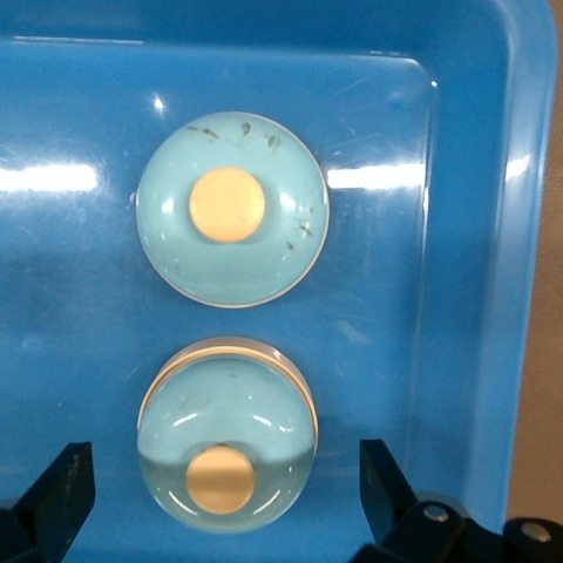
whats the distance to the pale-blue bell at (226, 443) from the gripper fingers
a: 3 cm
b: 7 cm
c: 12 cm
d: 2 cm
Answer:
a
